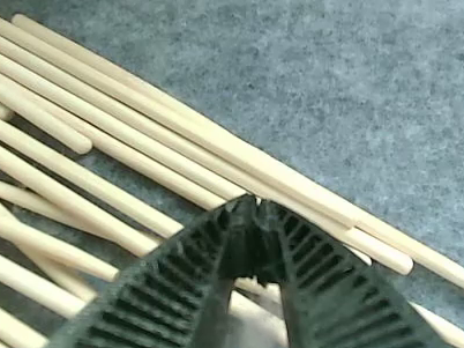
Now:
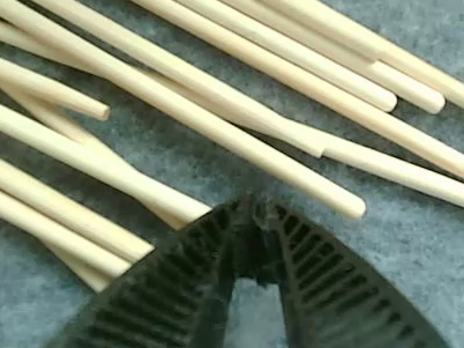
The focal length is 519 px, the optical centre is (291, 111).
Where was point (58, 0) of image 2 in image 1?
[80, 174]
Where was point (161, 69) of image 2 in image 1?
[164, 234]
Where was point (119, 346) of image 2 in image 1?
on the gripper
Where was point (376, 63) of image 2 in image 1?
[352, 229]
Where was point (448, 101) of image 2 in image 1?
[416, 262]
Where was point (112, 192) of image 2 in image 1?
out of view
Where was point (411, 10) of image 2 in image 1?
[381, 183]
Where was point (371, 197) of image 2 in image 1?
out of view
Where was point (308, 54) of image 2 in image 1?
hidden
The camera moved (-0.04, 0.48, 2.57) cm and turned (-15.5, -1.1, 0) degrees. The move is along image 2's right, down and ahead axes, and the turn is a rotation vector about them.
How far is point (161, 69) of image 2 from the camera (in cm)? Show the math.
Same point in image 1: (164, 234)
Lens distortion: small
Corrected for the turn = (164, 234) rotated by (15.5, 1.1, 0) degrees = (178, 91)
Shift in y = 91 − 69 = 22 px
Pixels from centre = 91 − 111 = -20 px
Depth = (focal length × move down − pixels from centre × move ahead) ÷ shift = (519 × 0.48 − (-20) × 2.57) ÷ 22 = (249.12 − (-51.4)) ÷ 22 = 300.52 ÷ 22 = 13.7 cm
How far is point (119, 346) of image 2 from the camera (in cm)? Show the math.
Same point in image 1: it moves with the camera, so can't triangulate
Estimated depth ≈ 7.6 cm
